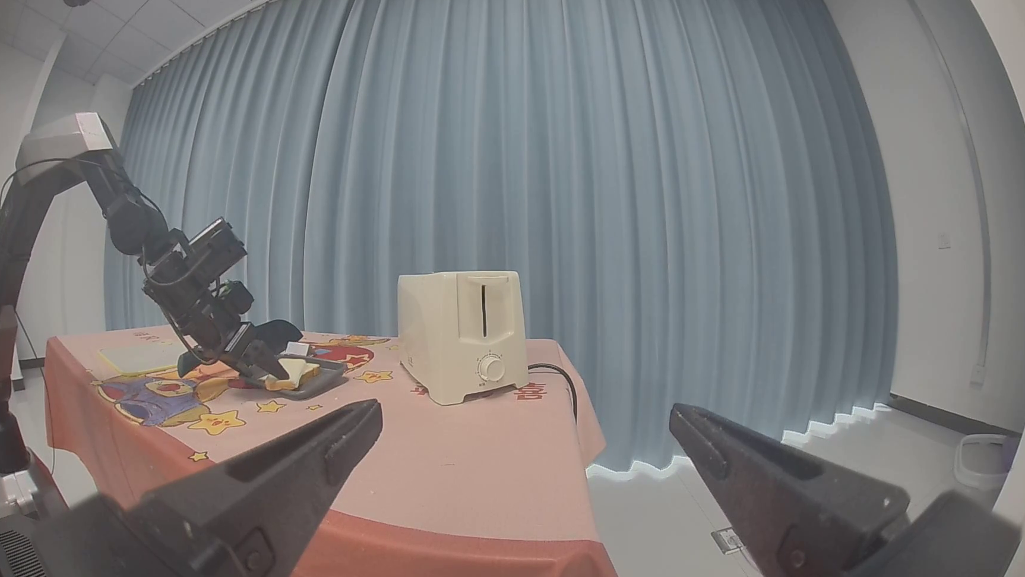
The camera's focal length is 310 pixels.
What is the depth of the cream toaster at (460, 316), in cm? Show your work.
Physical span: about 15.2 cm
Edges: (457, 272), (466, 394)
Span in pixels = sqrt((466 - 457)^2 + (394 - 272)^2) = 122 px
Distance from the camera = focal length * physical span / span in pixels = 310 * 15.2 / 122 = 38.6 cm
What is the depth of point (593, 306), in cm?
125.6
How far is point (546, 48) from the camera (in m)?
1.313
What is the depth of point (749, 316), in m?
1.187
